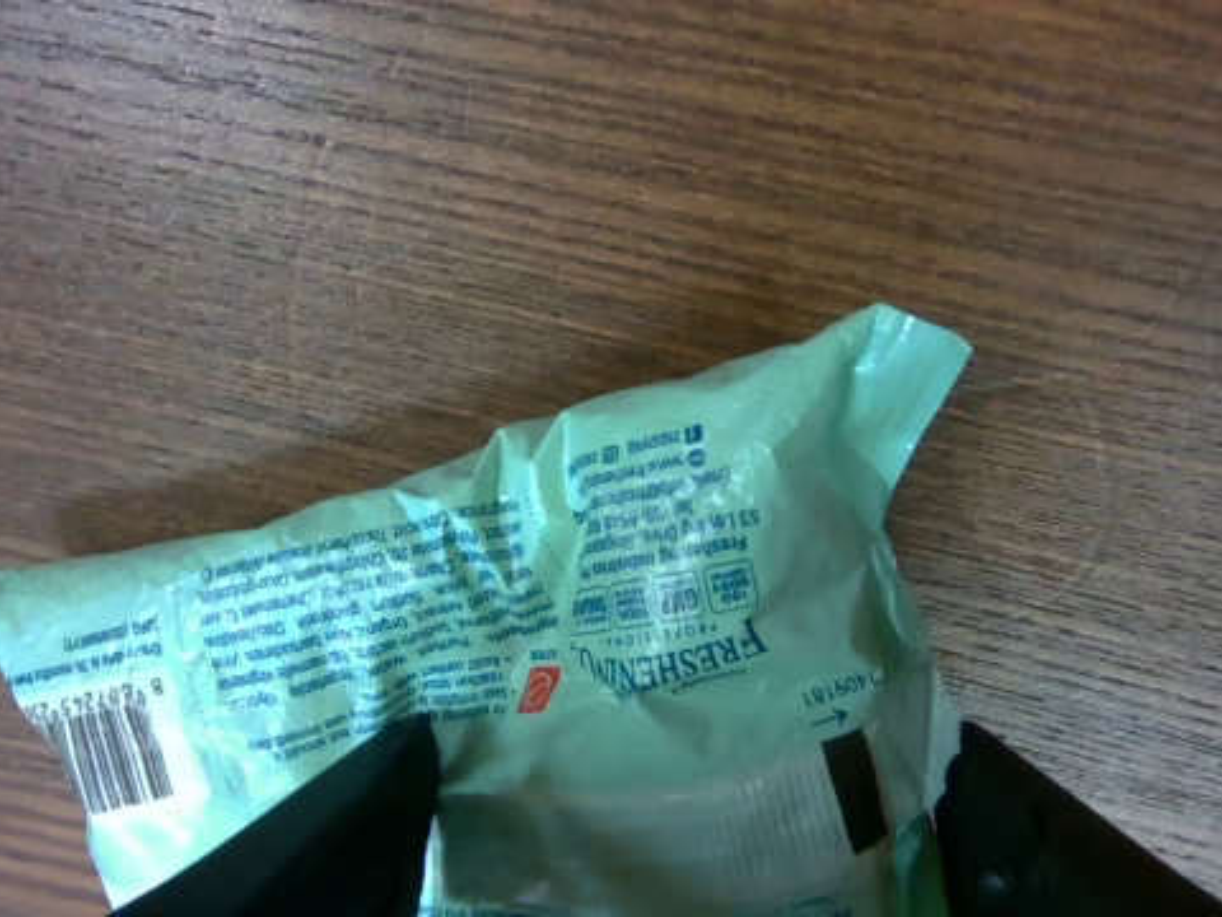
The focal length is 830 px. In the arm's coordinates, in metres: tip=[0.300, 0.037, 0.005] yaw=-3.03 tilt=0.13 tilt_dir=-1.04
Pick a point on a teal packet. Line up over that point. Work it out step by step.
Teal packet: at (617, 589)
Where the gripper would land: (683, 759)
Gap right in the image: about -0.006 m
Gap up in the image: about 0.024 m
Image right, in the arm's axes = (cos(yaw), sin(yaw)) = (cos(-3.03), sin(-3.03)) = (-0.994, -0.111)
Image up, in the arm's axes = (-sin(yaw), cos(yaw)) = (0.111, -0.994)
Move = gap right * image right + gap up * image up = -0.006 * (-0.994, -0.111) + 0.024 * (0.111, -0.994) = (0.009, -0.023) m
Goal = tip + move = (0.300, 0.037) + (0.009, -0.023) = (0.309, 0.014) m
Length of the move = sqrt(0.009^2 + (-0.023)^2) = 0.025 m
Lined up before moving (within 0.02 m)? 0.025 >= 0.02, so no
